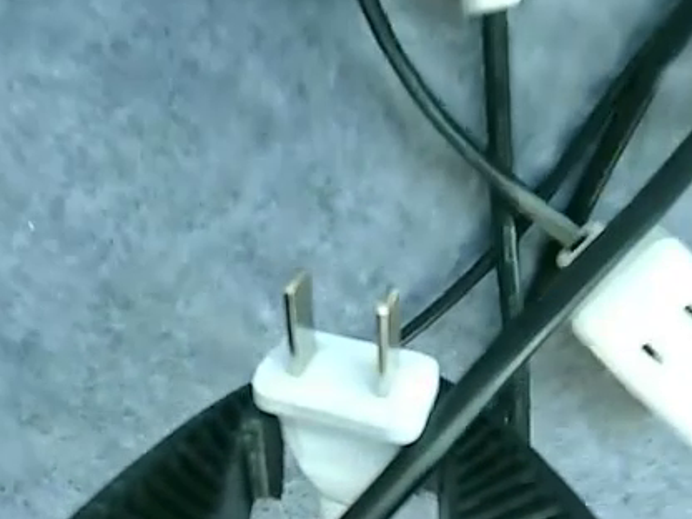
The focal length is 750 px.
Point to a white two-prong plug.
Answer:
(345, 388)

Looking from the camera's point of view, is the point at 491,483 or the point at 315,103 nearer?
the point at 491,483

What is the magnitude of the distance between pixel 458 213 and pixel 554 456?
0.074 m

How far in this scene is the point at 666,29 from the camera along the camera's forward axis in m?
0.156

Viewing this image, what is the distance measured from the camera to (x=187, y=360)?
7.10 inches

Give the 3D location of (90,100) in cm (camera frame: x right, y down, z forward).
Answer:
(-5.3, -3.3, 15.8)

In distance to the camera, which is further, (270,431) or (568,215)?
(568,215)

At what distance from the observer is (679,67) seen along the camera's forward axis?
0.163 m

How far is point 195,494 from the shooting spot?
3.79 inches

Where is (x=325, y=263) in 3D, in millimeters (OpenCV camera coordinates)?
(-5, 1, 174)

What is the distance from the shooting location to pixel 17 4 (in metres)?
0.151

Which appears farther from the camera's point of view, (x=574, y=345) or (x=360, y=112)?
(x=574, y=345)

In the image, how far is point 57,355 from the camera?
0.178 meters

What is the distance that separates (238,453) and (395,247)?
78 millimetres

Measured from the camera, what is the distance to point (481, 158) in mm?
160

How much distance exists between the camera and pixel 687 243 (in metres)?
0.178

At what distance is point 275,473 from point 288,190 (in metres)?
0.073
